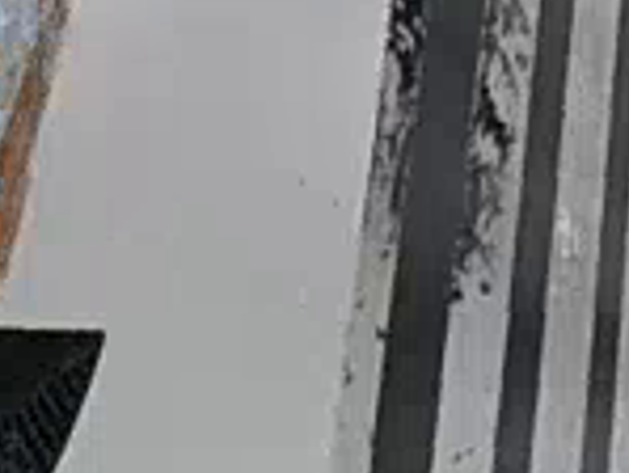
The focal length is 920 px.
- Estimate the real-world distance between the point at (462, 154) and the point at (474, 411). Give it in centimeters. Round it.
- 73cm
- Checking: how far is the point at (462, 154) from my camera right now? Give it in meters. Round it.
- 2.45m
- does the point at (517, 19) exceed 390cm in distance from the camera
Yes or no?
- no
